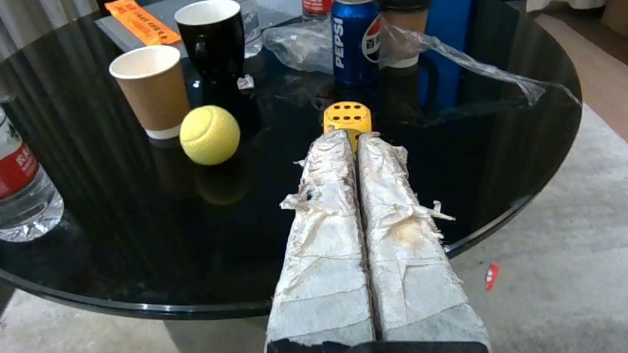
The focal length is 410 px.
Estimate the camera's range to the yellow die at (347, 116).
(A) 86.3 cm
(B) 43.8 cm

B

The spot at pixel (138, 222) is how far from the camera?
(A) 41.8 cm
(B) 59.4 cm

A

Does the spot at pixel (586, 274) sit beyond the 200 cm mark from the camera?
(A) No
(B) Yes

A

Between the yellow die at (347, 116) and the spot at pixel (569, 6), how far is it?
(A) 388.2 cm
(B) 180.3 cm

B

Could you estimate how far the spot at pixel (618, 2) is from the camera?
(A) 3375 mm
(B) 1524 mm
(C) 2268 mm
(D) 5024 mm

B

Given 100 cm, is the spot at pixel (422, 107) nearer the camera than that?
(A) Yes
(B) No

A

